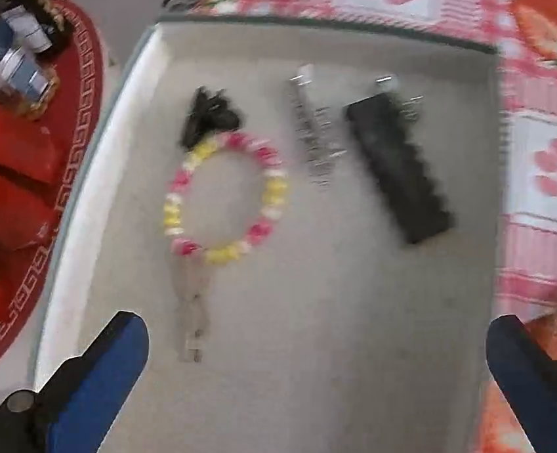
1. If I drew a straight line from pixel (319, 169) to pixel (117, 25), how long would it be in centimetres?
Approximately 108.3cm
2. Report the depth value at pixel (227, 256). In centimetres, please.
Approximately 19.8cm
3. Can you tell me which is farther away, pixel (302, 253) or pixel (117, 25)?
Pixel (117, 25)
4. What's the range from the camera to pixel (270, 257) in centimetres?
Approximately 19.9cm
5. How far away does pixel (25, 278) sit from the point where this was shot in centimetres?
Approximately 46.1cm
